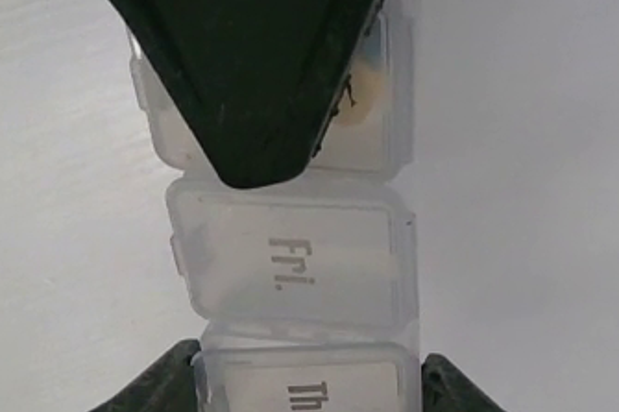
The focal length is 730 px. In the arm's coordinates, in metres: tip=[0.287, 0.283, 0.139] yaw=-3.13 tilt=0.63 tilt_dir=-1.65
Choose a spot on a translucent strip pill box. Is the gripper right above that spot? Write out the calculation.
Translucent strip pill box: at (294, 259)
Spot straight below the gripper: (310, 363)
Gap right in the picture ≈ -0.004 m
Gap up in the picture ≈ 0.028 m
Picture right, in the arm's axes = (cos(yaw), sin(yaw)) = (cos(-3.13), sin(-3.13)) = (-1.000, -0.012)
Picture up, in the arm's axes = (-sin(yaw), cos(yaw)) = (0.012, -1.000)
Move = gap right × picture right + gap up × picture up = -0.004 × (-1.000, -0.012) + 0.028 × (0.012, -1.000) = (0.004, -0.028) m
Target = tip + move = (0.287, 0.283) + (0.004, -0.028) = (0.291, 0.255) m
Distance to move = √(0.004² + (-0.028)²) = 0.028 m
Lined up (within 0.02 m)? 0.028 ≥ 0.02, so no
